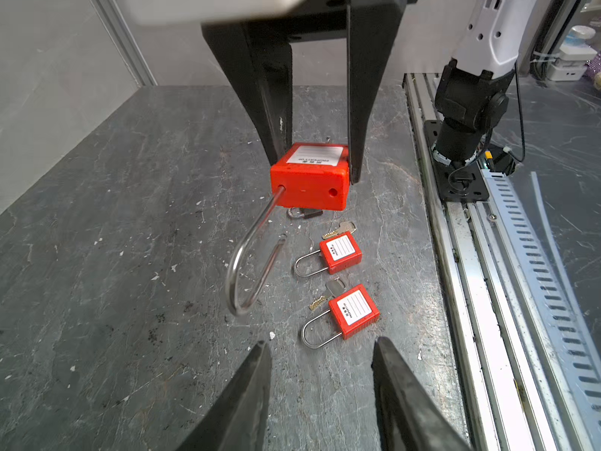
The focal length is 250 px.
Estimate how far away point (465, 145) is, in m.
0.391
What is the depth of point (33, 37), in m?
0.483
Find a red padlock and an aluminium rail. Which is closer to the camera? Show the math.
Red padlock: pixel (308, 183), depth: about 12.6 cm
Aluminium rail: pixel (469, 273), depth: about 31.8 cm
Comparison: 12.6 < 31.8
Answer: red padlock
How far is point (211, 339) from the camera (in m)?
0.288
